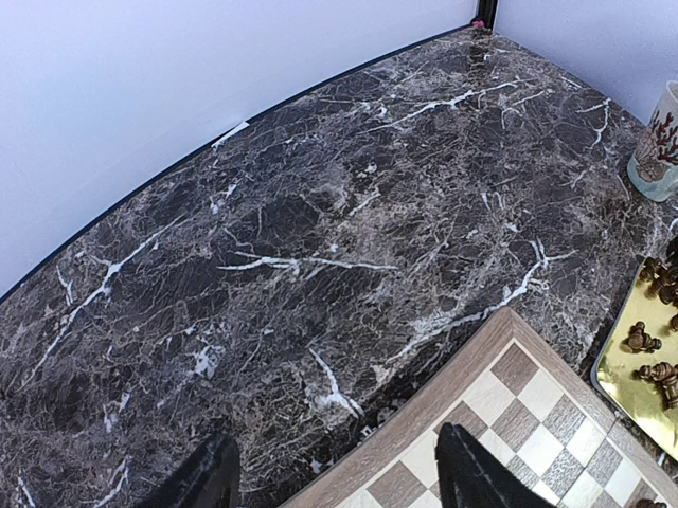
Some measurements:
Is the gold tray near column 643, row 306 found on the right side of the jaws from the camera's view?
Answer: Yes.
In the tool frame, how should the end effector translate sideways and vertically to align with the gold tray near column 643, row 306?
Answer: Move 32.0 centimetres to the right and 7.3 centimetres down.
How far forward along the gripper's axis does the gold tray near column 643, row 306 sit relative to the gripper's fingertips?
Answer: 17.0 centimetres more.
